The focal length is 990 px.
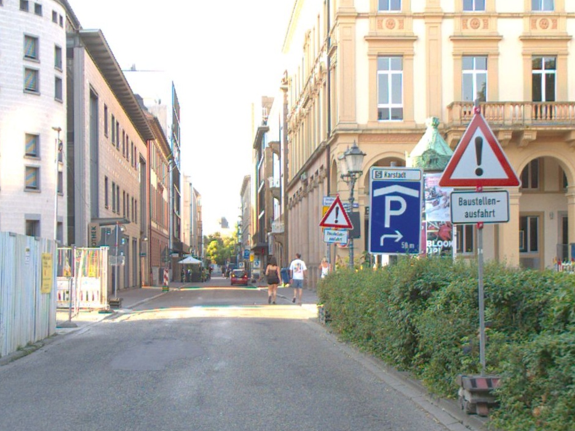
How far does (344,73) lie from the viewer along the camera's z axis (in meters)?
45.5

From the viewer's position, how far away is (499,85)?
46.0 metres

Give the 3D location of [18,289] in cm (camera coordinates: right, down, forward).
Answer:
(-479, 126, 1744)

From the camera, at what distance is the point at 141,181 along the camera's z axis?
7798 centimetres

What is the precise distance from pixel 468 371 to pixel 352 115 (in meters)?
35.5

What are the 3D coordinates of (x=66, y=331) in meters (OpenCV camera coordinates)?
(-5.59, 2.78, 24.85)

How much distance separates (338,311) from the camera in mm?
21501

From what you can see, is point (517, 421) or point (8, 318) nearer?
point (517, 421)

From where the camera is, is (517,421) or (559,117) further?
(559,117)

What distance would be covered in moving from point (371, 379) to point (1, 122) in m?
26.6

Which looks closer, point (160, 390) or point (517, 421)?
point (517, 421)

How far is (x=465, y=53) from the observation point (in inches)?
1810

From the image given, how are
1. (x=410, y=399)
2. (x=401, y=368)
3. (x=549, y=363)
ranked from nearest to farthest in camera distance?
(x=549, y=363) → (x=410, y=399) → (x=401, y=368)

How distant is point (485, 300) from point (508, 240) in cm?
3475

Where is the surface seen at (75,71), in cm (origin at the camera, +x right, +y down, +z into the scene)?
(-952, -615, 4451)

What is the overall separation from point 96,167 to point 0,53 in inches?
493

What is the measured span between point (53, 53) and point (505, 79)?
20.3 meters

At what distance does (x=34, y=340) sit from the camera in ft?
62.7

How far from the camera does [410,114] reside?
45.7 meters

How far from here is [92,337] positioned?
75.5 ft

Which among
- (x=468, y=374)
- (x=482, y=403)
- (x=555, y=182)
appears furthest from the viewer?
(x=555, y=182)

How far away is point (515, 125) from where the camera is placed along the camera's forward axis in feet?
147

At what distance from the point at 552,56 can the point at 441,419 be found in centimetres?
3854
